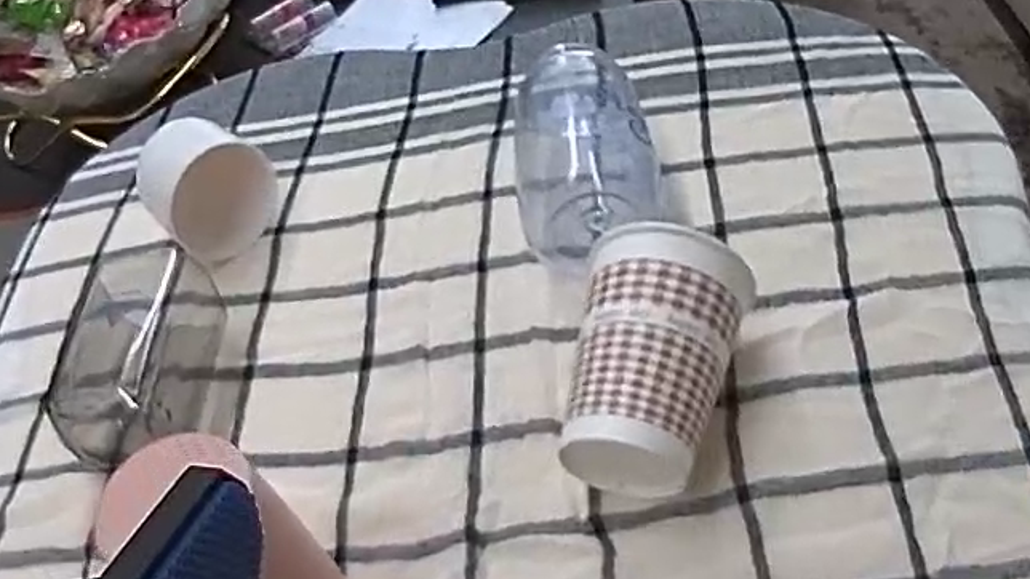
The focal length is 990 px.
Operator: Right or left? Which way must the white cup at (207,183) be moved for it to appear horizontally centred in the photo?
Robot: right
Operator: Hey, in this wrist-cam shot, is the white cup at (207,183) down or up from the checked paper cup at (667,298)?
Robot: up
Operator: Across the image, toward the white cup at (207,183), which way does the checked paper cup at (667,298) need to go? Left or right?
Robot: left
